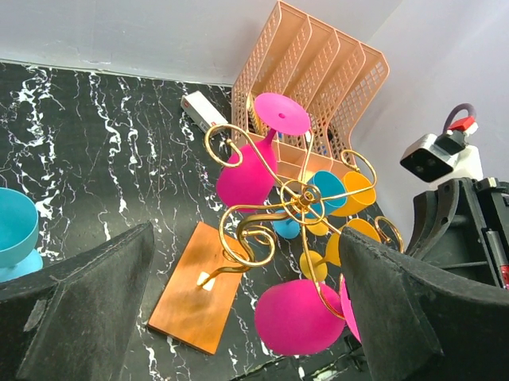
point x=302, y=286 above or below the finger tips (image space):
below
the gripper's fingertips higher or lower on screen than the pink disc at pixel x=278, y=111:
lower
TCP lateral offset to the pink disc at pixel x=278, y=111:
right: 3.7 cm
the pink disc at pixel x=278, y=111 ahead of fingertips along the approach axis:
24.5 cm
